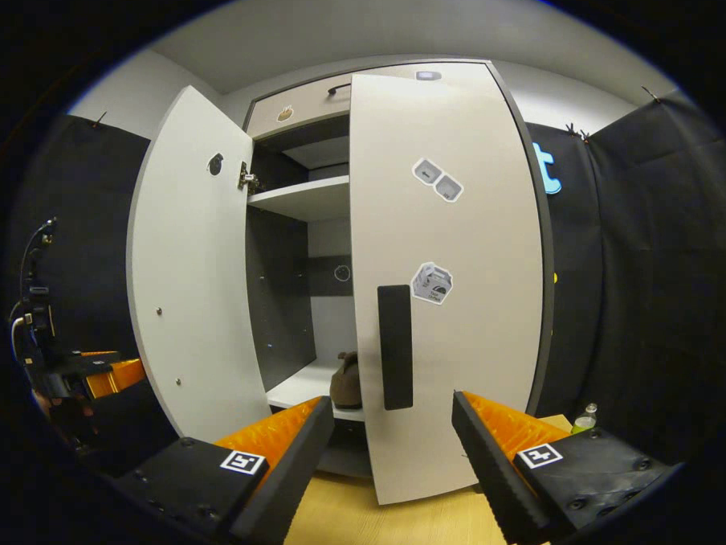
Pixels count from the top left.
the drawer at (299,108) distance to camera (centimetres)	38.7
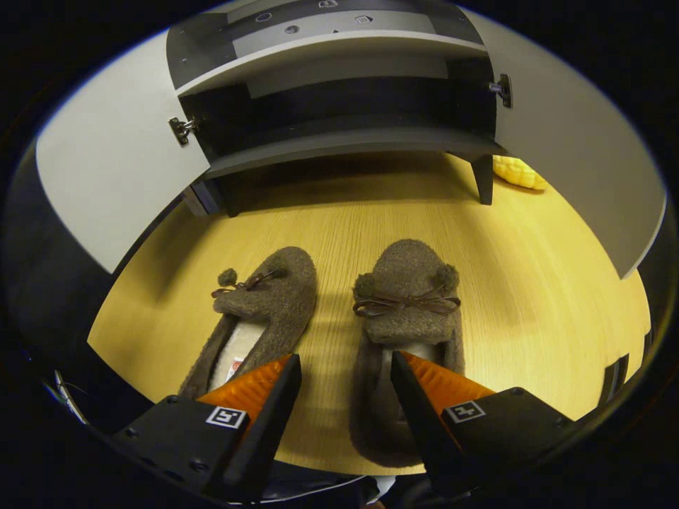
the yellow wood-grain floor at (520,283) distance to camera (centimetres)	21.3
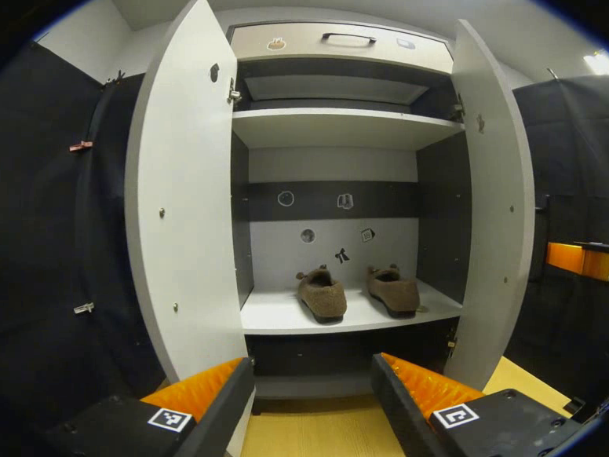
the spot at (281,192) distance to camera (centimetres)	69.3
